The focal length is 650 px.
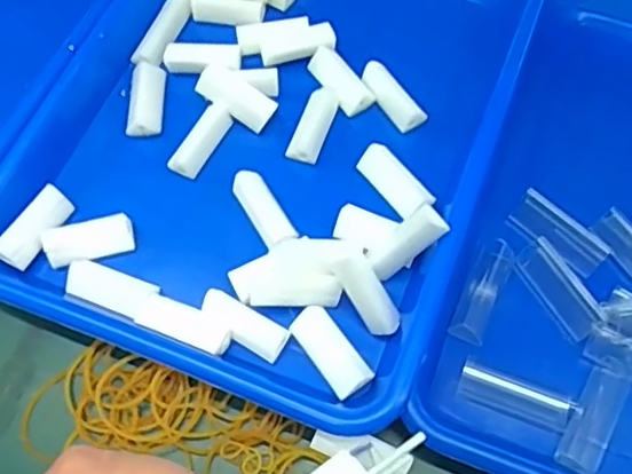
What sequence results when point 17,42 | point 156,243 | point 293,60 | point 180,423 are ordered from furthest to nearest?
1. point 17,42
2. point 293,60
3. point 156,243
4. point 180,423

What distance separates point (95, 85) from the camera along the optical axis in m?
0.399

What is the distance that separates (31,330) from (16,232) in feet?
0.171

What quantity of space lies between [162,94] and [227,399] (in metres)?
0.190

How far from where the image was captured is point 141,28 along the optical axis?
0.416 m

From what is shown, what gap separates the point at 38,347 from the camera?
346 mm

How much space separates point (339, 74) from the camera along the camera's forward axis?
1.304 feet

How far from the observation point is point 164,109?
1.303ft

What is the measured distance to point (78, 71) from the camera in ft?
1.282

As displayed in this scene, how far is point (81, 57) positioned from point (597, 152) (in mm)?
312

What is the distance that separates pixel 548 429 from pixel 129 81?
31.2 centimetres

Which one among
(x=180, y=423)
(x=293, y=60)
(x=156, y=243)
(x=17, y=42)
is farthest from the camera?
(x=17, y=42)

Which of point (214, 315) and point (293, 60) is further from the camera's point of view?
point (293, 60)

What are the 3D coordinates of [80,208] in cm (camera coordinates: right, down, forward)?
(-13.4, -1.6, 37.1)

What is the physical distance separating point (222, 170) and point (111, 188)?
0.065 meters

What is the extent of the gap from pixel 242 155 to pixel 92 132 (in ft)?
0.304

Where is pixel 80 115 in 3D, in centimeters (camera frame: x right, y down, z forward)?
(-14.1, -7.3, 39.3)

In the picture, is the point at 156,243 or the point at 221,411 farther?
the point at 156,243

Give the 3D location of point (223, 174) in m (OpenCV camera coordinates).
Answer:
(-0.054, -0.036, 0.381)

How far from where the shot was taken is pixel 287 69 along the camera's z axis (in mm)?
407

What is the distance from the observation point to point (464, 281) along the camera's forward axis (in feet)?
1.141

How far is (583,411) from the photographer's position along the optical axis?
1.039ft
